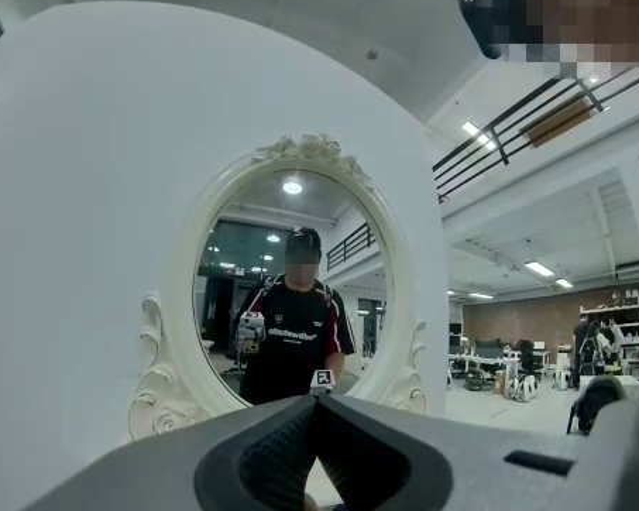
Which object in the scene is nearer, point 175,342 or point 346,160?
point 175,342

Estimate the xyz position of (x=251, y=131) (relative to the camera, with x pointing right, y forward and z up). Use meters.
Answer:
(-0.165, 0.501, 0.315)

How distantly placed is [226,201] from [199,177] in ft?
0.276

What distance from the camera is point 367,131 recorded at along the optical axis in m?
0.676

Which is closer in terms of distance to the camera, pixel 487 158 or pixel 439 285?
pixel 439 285

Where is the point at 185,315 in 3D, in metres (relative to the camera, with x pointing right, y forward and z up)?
(-0.239, 0.327, -0.100)

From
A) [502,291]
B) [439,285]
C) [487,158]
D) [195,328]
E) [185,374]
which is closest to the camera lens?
[185,374]

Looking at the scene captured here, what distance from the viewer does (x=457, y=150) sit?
2.823 metres

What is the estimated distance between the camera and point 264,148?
46.7 centimetres

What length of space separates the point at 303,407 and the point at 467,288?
5.872m

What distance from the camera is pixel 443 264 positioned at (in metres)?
0.643

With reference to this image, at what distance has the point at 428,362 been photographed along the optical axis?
488 mm

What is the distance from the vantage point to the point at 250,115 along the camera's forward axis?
1.702 ft

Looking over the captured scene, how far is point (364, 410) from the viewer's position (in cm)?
8.1

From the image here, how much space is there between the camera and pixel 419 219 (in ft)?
2.107

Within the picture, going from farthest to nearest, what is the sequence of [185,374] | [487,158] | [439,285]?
[487,158]
[439,285]
[185,374]

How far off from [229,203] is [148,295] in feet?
0.803

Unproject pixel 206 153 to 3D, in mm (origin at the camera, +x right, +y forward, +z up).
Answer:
(-252, 443, 243)

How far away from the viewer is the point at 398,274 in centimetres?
52.3

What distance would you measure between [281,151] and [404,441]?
0.533 m

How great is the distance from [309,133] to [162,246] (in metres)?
0.467

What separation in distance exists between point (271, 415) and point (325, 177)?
53.9 cm

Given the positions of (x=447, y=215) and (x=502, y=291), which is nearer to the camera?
(x=447, y=215)
